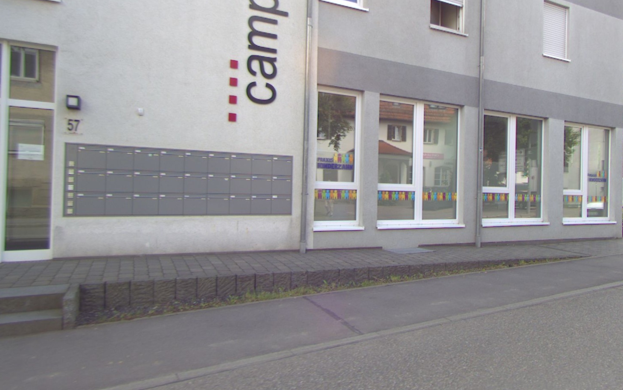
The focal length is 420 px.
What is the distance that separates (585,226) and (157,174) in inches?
433

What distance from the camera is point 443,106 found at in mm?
9769

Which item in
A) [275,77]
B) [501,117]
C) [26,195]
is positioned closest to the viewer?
[275,77]

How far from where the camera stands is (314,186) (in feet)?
26.3

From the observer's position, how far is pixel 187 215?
7005mm

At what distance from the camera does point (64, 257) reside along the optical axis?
633cm

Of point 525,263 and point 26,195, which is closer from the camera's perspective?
point 525,263

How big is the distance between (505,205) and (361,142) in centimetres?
441

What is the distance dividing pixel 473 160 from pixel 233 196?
5.56 m

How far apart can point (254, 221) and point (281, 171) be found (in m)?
0.96

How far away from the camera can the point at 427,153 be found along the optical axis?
10.0 meters

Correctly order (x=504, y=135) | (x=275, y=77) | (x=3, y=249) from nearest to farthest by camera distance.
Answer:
(x=3, y=249) → (x=275, y=77) → (x=504, y=135)

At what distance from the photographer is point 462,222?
369 inches

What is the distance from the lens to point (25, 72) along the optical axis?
27.9 feet

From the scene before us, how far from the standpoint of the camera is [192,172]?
7.02 metres

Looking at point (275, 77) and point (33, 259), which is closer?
point (33, 259)

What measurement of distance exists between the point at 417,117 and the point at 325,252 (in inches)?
138

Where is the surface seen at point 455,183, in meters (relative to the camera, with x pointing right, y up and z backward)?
(3.30, 0.24, -9.44)

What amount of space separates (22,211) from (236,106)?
502 centimetres

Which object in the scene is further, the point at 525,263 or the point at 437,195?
the point at 437,195

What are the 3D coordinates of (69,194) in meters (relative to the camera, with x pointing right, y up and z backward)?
(-3.49, 0.01, -6.33)

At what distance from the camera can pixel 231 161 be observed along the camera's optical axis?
7.25 metres

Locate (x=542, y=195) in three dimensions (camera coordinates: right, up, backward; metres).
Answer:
(6.00, 0.00, -10.52)
